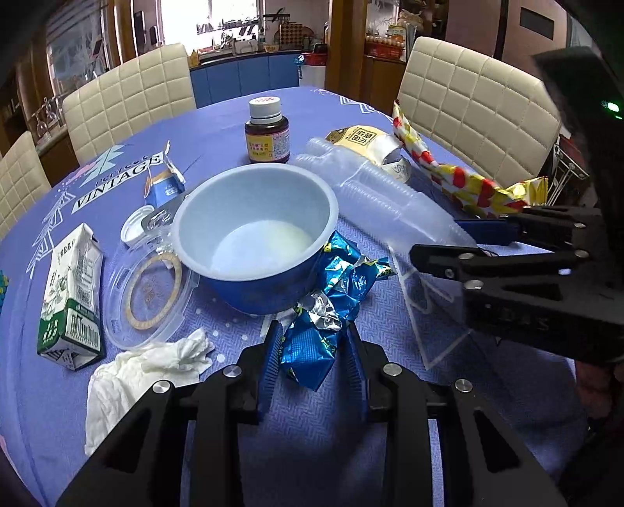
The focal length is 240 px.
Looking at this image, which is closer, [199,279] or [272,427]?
[272,427]

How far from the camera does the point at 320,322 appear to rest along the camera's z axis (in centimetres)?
10.2

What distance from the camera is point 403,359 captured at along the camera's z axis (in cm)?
12.0

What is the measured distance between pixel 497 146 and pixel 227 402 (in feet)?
1.78

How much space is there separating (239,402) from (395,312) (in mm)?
106

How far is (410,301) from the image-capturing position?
0.14 metres

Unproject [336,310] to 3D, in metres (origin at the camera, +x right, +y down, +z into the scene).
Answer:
(0.011, 0.021, 0.108)

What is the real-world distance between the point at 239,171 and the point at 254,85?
303.6 cm

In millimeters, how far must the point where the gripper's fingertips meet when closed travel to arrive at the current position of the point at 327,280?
34

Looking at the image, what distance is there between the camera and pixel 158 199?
0.20 meters

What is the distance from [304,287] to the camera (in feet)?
0.39

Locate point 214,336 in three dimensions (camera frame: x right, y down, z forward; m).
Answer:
(-0.057, 0.042, 0.127)

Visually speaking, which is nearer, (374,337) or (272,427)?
(272,427)

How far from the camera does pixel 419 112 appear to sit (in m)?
0.45

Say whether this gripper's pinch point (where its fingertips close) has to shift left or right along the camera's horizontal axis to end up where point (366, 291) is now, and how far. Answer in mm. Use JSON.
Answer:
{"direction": "right", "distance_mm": 26}

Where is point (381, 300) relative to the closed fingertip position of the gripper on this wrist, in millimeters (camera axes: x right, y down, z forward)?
(43, -13, 12)

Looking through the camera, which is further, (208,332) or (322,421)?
(208,332)

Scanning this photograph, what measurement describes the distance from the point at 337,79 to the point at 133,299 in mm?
2057

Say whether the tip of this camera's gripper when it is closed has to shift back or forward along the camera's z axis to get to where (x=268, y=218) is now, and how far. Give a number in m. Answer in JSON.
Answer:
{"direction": "forward", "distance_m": 0.028}

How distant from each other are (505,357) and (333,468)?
129 mm

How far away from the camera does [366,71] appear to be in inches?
49.75

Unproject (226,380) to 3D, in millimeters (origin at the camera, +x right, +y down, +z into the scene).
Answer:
(-28, 38, 69)

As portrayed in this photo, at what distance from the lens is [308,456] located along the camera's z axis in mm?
89

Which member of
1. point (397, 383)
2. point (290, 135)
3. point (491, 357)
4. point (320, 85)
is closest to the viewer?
point (397, 383)

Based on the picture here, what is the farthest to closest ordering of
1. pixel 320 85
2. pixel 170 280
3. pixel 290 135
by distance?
pixel 320 85, pixel 290 135, pixel 170 280

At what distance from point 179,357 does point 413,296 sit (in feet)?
0.46

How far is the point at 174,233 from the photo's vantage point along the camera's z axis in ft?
0.35
